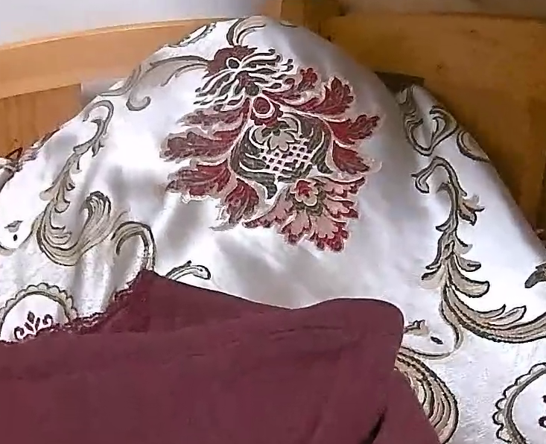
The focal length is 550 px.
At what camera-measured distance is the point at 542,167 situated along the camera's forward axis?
0.34 meters

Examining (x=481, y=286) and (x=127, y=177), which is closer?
(x=481, y=286)

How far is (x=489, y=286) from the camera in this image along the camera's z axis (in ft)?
0.88

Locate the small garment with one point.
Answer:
(27, 427)

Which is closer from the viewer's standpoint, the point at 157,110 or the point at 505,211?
the point at 505,211

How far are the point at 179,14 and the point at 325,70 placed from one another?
26.8 centimetres

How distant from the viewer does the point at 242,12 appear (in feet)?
2.07

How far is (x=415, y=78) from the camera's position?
435 mm

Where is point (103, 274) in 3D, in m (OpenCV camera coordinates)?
(-0.100, 0.028, 0.317)

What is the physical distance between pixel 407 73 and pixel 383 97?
4.4 centimetres

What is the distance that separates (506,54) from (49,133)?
393mm

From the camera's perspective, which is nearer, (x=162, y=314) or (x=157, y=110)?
(x=162, y=314)

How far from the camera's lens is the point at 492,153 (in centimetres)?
36.0

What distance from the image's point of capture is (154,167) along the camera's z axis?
357mm

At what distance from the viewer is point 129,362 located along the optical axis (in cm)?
20.7

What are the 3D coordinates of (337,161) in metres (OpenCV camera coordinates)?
(0.043, -0.042, 0.371)

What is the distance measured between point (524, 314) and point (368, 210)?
136mm

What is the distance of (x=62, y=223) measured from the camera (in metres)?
0.36
